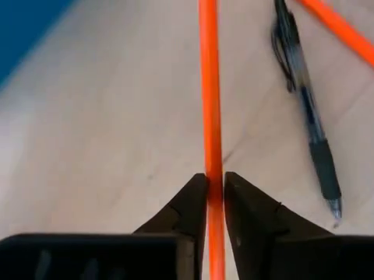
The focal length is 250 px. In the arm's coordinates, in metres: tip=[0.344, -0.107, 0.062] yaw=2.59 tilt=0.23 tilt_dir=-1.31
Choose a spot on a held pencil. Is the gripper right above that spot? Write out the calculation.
Held pencil: at (209, 93)
Where the gripper would land: (217, 150)
Gap right in the image ≈ 0.000 m
Gap up in the image ≈ 0.040 m
Image right, in the arm's axes = (cos(yaw), sin(yaw)) = (cos(2.59), sin(2.59)) = (-0.852, 0.524)
Image up, in the arm's axes = (-sin(yaw), cos(yaw)) = (-0.524, -0.852)
Move = gap right * image right + gap up * image up = 0.000 * (-0.852, 0.524) + 0.040 * (-0.524, -0.852) = (-0.021, -0.034) m
New position = tip + move = (0.344, -0.107) + (-0.021, -0.034) = (0.323, -0.141) m
Distance to move = sqrt((-0.021)^2 + (-0.034)^2) = 0.040 m
Lined up (within 0.02 m)? 0.040 >= 0.02, so no
